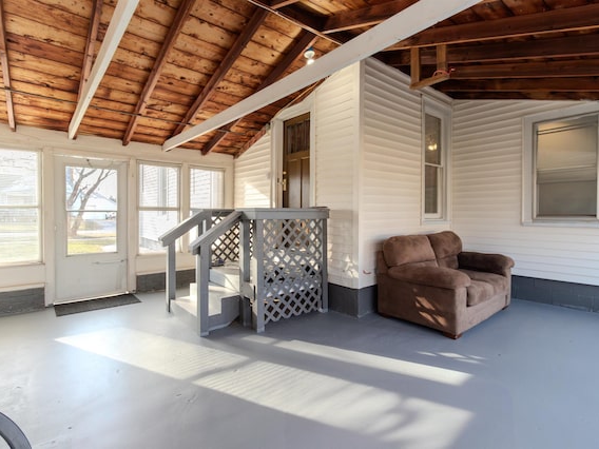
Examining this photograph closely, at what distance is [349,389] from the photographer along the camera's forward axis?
250 cm

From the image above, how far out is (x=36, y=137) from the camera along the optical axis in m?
4.71

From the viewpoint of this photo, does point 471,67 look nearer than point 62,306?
Yes

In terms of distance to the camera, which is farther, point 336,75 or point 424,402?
point 336,75

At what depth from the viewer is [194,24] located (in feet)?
12.0

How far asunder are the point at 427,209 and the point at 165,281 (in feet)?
16.2

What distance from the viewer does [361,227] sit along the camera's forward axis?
4144mm

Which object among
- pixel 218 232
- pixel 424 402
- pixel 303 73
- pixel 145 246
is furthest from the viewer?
pixel 145 246

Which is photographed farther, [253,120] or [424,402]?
[253,120]

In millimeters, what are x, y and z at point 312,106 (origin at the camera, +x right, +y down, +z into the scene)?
(203, -1808, 4832)

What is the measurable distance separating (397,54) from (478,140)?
2.17 metres

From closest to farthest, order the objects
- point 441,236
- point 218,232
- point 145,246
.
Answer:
point 218,232
point 441,236
point 145,246

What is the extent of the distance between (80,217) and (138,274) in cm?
133

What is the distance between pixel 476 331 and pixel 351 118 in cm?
304

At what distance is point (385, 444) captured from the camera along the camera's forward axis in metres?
1.92

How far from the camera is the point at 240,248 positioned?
3.95 meters

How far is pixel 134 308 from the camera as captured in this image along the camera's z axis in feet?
15.5

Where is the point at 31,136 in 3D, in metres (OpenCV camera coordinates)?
(-3.98, -1.31, 4.67)

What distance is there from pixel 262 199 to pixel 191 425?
444 centimetres

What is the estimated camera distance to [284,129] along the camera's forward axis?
5789 millimetres

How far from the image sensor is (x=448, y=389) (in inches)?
98.5

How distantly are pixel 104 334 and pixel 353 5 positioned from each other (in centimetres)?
459

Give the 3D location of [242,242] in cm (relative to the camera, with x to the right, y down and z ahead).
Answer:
(-72, 23, 391)
